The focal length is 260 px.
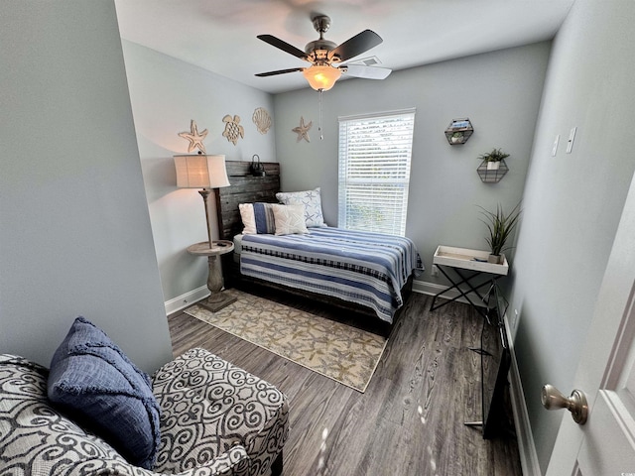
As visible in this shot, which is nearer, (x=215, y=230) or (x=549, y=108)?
(x=549, y=108)

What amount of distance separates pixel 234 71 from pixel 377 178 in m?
2.05

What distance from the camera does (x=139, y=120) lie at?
2408 mm

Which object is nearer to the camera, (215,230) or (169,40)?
(169,40)

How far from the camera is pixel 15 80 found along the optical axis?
0.91 m

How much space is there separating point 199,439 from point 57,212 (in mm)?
1051

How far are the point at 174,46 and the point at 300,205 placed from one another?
1.97m

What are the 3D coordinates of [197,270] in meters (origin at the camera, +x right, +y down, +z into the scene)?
(-1.42, 0.38, 3.11)

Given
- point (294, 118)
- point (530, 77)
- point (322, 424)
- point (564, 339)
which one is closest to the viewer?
point (564, 339)

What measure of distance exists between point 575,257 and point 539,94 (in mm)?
2069

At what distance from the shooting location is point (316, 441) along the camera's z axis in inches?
56.8

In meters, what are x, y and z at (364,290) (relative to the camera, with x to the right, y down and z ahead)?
(0.42, 0.47, 2.36)

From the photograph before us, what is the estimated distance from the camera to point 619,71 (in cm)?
99

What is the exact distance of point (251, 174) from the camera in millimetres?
3506

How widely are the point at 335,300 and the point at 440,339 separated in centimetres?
98

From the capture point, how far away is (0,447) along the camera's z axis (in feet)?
1.82

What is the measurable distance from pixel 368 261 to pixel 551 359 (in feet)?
4.36

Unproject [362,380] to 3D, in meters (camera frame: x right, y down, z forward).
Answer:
(0.32, 1.01, 1.87)

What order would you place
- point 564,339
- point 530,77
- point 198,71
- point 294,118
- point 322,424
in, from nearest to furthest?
point 564,339, point 322,424, point 530,77, point 198,71, point 294,118

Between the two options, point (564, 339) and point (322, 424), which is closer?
point (564, 339)

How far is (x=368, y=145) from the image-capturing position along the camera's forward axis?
330cm

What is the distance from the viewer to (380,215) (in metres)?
3.41

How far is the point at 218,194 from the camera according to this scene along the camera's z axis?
314 cm
